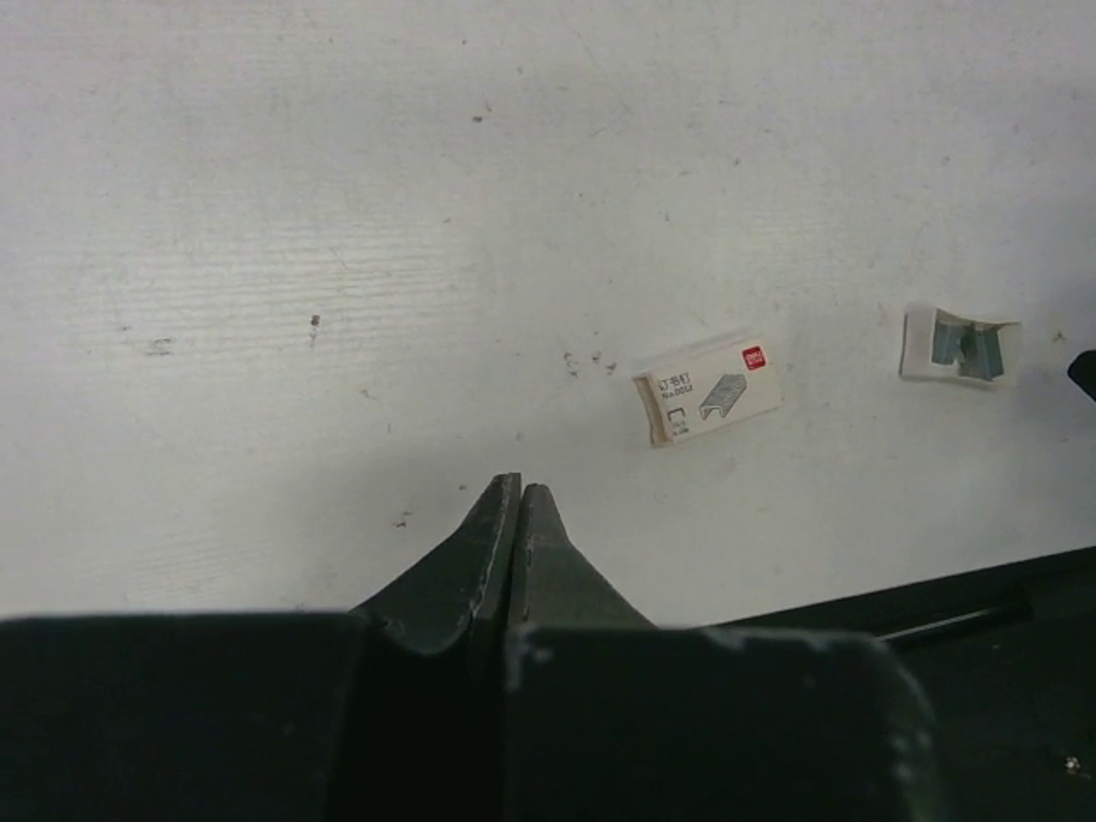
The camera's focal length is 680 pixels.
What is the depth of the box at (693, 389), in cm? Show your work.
Physical span ≈ 5.6 cm
Opposite edges: (642, 408), (776, 361)
Apparent span = √((776 − 642)² + (408 − 361)²) = 142 px
Depth = focal length × physical span / apparent span = 680 × 5.6 / 142 = 26.8 cm
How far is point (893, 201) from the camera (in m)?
0.30
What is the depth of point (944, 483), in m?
0.31
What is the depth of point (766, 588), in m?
0.29
